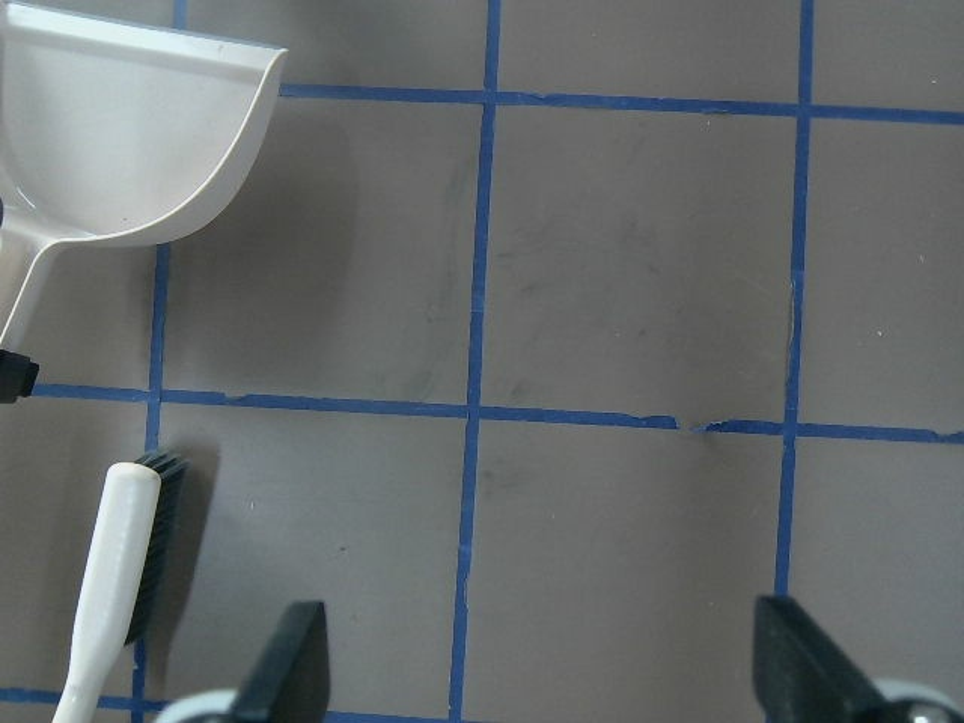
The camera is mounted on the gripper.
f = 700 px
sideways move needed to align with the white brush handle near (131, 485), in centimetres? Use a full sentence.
Relative to the jaws, the side-to-side position of the white brush handle near (131, 485) is 25.4 centimetres to the left.
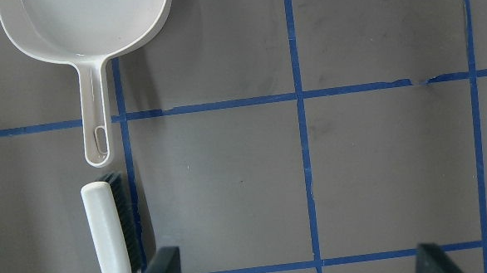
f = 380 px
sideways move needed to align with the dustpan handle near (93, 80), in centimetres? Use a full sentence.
Relative to the jaws, the side-to-side position of the dustpan handle near (93, 80) is 22.7 centimetres to the left.
